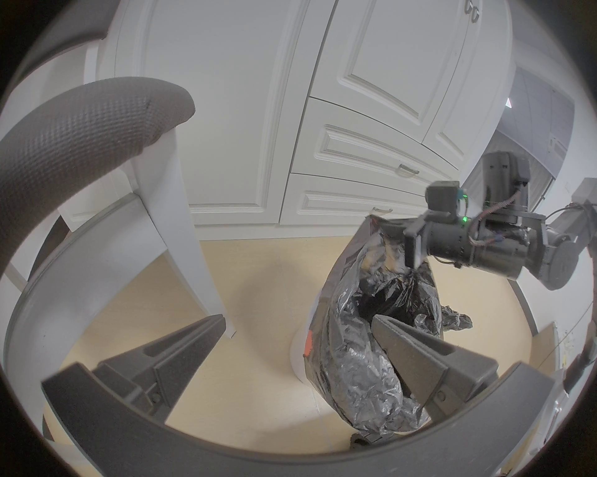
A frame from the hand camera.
the spot at (193, 316) depth (centimetres): 34.1
the spot at (288, 188) range from camera (centimetres): 42.4
the spot at (251, 266) depth value (centimetres): 48.5
Distance (the spot at (288, 188), the spot at (220, 328)) (centimetres): 38.9
less depth (the spot at (205, 206) vs the spot at (220, 328)): spot at (220, 328)
the spot at (193, 316) to the spot at (251, 266) straight line (centimetres): 22.0
the spot at (293, 386) camera distance (centimetres): 28.8
